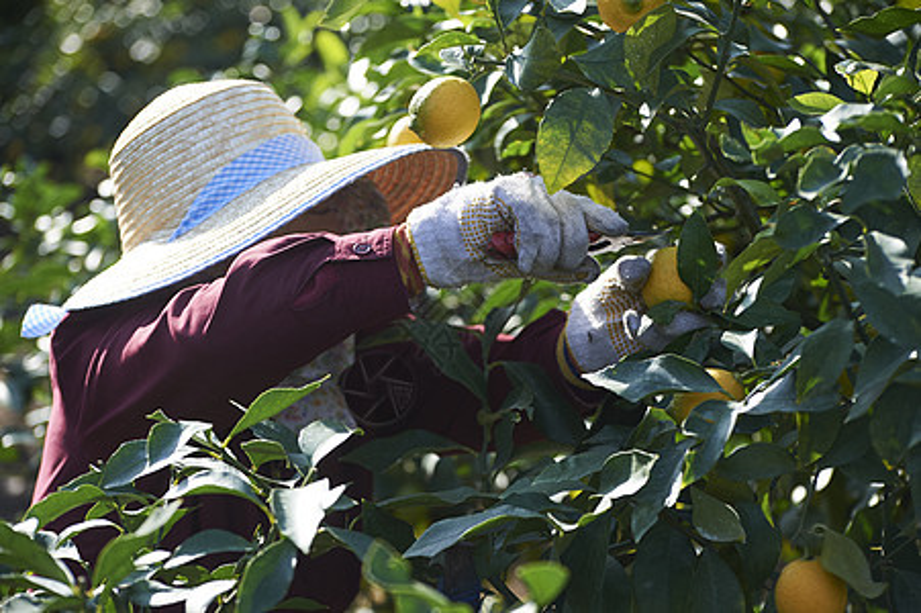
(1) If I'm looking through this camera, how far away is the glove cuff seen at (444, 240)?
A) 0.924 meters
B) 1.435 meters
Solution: B
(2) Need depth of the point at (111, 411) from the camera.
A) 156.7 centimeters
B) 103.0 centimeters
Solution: A
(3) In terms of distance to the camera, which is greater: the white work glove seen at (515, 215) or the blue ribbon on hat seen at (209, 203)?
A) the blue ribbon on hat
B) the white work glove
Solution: A
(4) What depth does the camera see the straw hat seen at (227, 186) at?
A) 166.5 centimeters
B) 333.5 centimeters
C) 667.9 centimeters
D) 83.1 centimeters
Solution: A
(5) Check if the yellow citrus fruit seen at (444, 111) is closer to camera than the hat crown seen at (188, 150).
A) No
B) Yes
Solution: B
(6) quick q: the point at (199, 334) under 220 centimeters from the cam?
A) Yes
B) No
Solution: A
